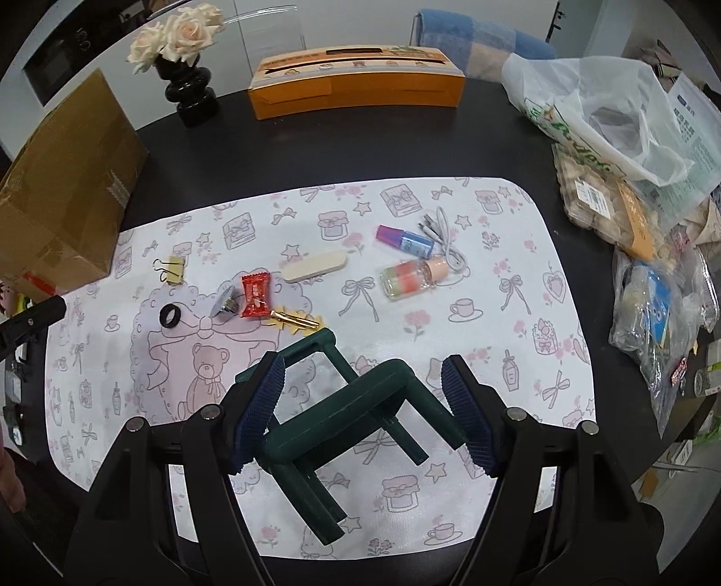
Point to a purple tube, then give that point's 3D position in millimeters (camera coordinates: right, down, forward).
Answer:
[406, 239], at (43, -44, 260)

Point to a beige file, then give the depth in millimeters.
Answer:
[314, 266], 261 millimeters

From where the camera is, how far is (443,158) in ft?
1.082

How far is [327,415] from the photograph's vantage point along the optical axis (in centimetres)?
8.4

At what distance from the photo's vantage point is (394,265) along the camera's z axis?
272mm

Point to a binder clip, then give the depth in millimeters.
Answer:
[174,271], 260 millimeters

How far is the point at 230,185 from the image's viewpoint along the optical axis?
317 mm

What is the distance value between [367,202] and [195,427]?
0.276 m

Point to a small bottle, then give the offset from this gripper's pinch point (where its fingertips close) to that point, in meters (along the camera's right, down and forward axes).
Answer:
(412, 277), offset (0.045, -0.043, 0.117)

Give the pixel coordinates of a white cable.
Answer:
(444, 239)

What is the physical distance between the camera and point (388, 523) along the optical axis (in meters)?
0.176

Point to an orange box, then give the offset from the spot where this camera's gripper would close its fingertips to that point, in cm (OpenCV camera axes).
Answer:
(356,84), offset (-0.8, -33.8, 20.8)

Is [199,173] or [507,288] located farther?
[199,173]

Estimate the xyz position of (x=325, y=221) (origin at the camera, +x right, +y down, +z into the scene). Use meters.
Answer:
(-0.038, -0.068, 0.290)

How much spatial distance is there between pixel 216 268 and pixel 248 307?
7.1cm

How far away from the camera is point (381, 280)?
0.867ft

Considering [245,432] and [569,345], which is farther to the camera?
[569,345]

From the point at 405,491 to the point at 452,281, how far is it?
7.94 inches

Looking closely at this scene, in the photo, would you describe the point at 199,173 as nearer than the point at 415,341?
No

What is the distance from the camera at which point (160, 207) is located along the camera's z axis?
0.311 metres

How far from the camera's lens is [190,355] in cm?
23.5

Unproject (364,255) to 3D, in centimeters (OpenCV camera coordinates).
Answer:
(0.4, -2.9, 27.3)

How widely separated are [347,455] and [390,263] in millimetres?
183
